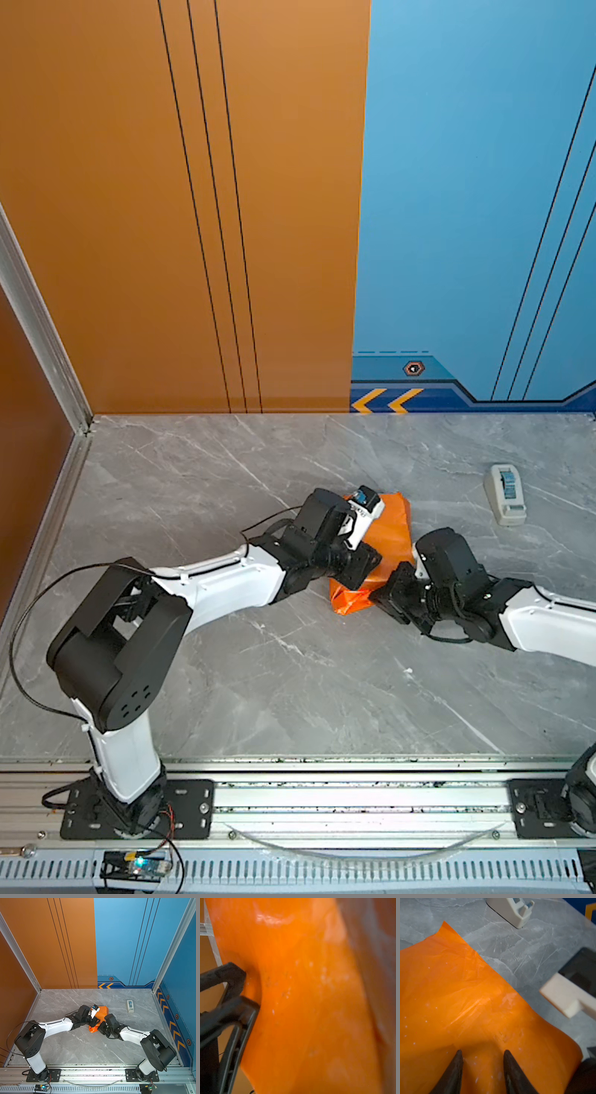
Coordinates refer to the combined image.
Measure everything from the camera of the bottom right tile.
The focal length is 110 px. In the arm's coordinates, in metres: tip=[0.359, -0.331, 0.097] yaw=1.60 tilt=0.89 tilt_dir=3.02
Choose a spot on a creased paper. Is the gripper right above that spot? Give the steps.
Creased paper: pixel (432, 999)
Where the gripper would land: (482, 1057)
Error right in the image: about -0.048 m
Error up in the image: about 0.046 m
Image right, in the arm's axes = (cos(yaw), sin(yaw)) = (cos(1.60), sin(1.60)) = (-0.029, 1.000)
Image up, in the arm's axes = (-sin(yaw), cos(yaw)) = (-1.000, -0.029)
Move = error right * image right + error up * image up = -0.048 * (-0.029, 1.000) + 0.046 * (-1.000, -0.029) = (-0.045, -0.049) m
Target = tip + move = (0.359, -0.331) + (-0.045, -0.049) = (0.314, -0.380) m
Length of the move = sqrt((-0.045)^2 + (-0.049)^2) = 0.067 m
Lined up (within 0.02 m)? 0.067 >= 0.02, so no
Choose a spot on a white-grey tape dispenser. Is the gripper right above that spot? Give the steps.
White-grey tape dispenser: pixel (514, 911)
Where the gripper would land: (482, 1057)
Error right in the image: about 0.086 m
Error up in the image: about 0.282 m
Image right, in the arm's axes = (cos(yaw), sin(yaw)) = (cos(1.60), sin(1.60)) = (-0.029, 1.000)
Image up, in the arm's axes = (-sin(yaw), cos(yaw)) = (-1.000, -0.029)
Move = error right * image right + error up * image up = 0.086 * (-0.029, 1.000) + 0.282 * (-1.000, -0.029) = (-0.284, 0.078) m
Target = tip + move = (0.359, -0.331) + (-0.284, 0.078) = (0.075, -0.253) m
Length of the move = sqrt((-0.284)^2 + 0.078^2) = 0.295 m
Lined up (within 0.02 m)? 0.295 >= 0.02, so no
